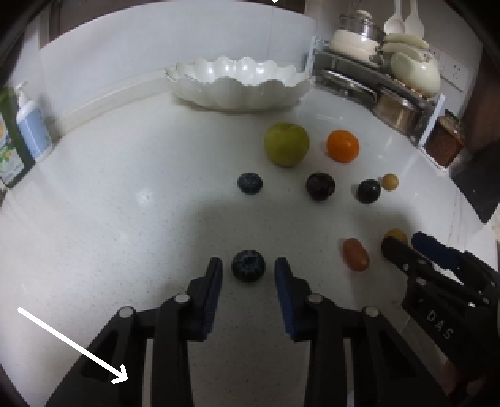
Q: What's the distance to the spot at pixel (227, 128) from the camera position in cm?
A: Approx. 24.9 cm
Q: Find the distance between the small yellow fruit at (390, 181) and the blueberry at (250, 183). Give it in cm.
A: Approx. 17.8 cm
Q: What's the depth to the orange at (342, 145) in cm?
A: Approx. 20.4 cm
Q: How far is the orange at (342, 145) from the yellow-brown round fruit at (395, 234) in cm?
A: Approx. 12.3 cm
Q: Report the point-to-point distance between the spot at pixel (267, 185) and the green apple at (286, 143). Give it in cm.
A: Approx. 4.5 cm
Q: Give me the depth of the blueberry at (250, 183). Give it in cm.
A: Approx. 16.8 cm
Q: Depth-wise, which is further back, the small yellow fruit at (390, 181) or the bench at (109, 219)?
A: The small yellow fruit
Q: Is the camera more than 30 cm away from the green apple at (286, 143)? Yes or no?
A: No
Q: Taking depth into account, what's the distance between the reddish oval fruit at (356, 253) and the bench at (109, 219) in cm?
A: Approx. 21.5 cm
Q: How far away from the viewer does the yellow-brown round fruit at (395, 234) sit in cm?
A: Approx. 13.4 cm
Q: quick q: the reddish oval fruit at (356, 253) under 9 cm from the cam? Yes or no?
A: No
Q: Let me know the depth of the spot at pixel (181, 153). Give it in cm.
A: Approx. 20.8 cm
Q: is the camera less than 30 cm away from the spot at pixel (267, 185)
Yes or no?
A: Yes
